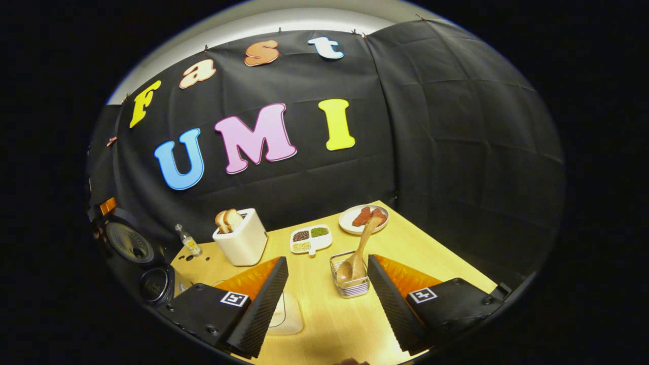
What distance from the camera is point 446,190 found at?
2.396ft

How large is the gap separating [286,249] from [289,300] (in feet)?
0.87

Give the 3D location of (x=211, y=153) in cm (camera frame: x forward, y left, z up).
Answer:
(62.1, 55.0, 18.2)

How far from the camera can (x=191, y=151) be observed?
1.879ft

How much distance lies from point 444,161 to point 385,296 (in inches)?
35.55

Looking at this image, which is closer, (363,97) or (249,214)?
(249,214)

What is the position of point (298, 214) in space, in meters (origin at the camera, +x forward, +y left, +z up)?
(0.845, 0.144, -0.165)

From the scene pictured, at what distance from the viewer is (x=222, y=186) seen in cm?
67.8

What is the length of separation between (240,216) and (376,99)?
1039 millimetres

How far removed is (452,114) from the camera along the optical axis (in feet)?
1.89

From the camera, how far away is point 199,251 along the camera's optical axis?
0.54 meters

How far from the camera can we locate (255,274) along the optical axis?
10.1 cm

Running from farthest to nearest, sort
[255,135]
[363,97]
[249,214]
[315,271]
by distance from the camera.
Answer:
[363,97] > [255,135] > [249,214] > [315,271]

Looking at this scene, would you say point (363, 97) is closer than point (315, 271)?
No

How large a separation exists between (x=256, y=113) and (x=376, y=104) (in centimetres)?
70.8

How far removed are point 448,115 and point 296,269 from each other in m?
1.05

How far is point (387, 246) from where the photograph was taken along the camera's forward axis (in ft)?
1.56

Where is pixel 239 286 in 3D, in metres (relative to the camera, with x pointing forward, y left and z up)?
(0.079, 0.059, -0.078)

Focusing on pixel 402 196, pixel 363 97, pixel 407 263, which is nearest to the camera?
pixel 407 263

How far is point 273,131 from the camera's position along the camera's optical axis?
0.71 m

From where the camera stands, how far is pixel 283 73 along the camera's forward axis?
2.111 ft

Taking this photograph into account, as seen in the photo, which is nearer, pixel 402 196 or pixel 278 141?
pixel 278 141

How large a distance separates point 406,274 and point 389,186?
3.265ft
